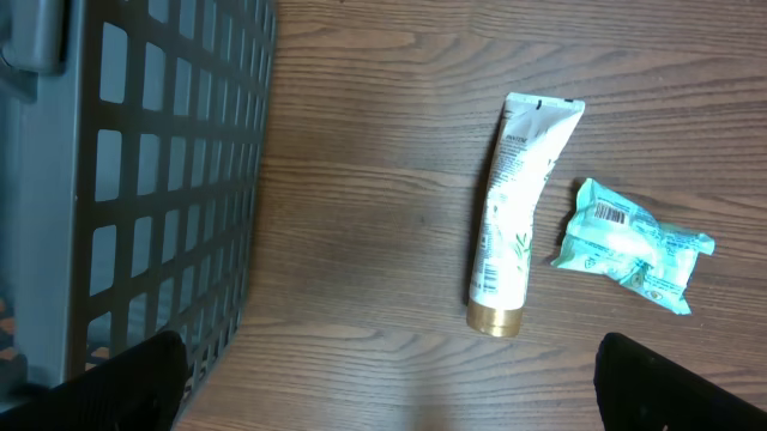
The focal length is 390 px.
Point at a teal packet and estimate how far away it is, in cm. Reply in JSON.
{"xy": [627, 247], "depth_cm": 32.2}
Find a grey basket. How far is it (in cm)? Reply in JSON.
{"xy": [132, 151], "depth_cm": 15.4}
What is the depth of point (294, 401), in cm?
40.8
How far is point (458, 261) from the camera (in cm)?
37.6
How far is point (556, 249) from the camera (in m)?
0.37
